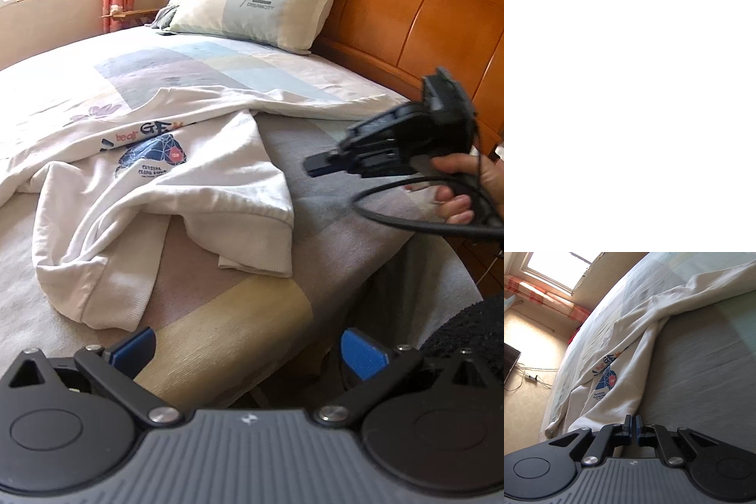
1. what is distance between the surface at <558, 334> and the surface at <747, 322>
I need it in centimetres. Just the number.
293.2
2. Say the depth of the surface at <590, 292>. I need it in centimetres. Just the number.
222.1
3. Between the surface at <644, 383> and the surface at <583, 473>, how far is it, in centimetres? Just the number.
18.5
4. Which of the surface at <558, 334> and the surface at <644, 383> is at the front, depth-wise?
surface at <644, 383>
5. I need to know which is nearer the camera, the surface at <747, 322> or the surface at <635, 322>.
surface at <747, 322>
